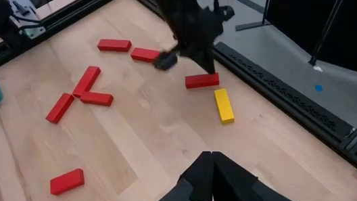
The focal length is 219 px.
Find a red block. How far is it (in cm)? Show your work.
Position in the image: (201, 81)
Endpoints: (185, 82), (218, 78)
Size in the image = √((218 - 185)² + (82 - 78)²) = 33 px
Physical size ≈ 7.5 cm
Depth = focal length × physical size / size in the image = 219 × 7.5 / 33 = 49.8 cm
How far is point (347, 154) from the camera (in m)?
0.37
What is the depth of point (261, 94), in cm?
46.7
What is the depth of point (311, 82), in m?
1.46
